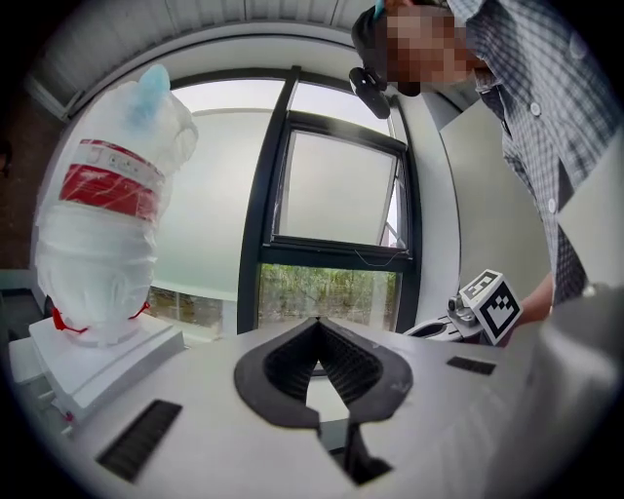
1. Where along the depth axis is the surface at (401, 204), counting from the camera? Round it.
88 cm
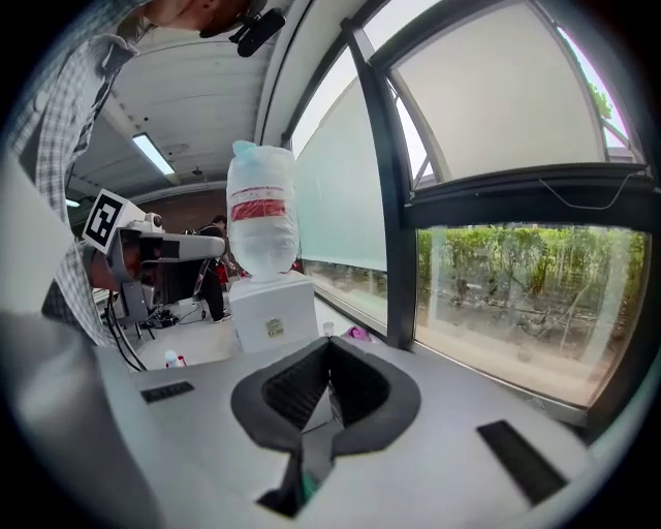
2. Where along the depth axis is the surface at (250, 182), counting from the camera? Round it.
43 cm
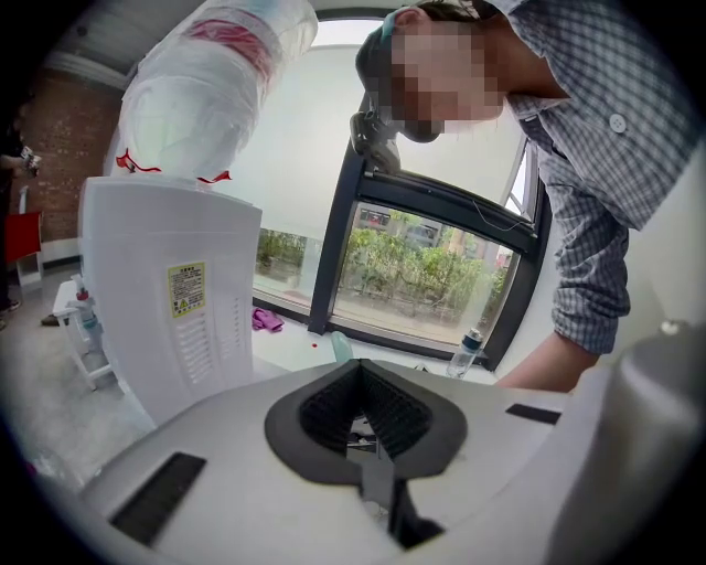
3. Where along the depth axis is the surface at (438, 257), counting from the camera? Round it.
73 cm
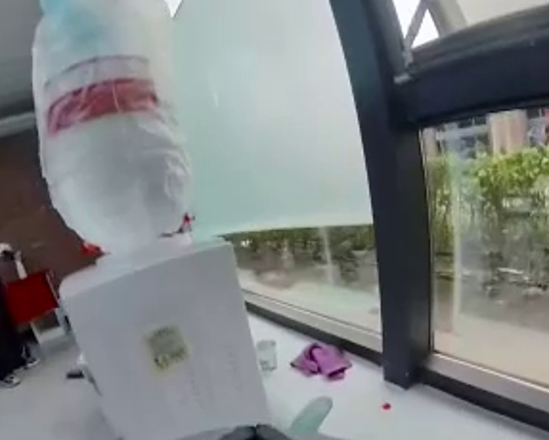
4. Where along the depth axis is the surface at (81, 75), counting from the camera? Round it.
38 cm
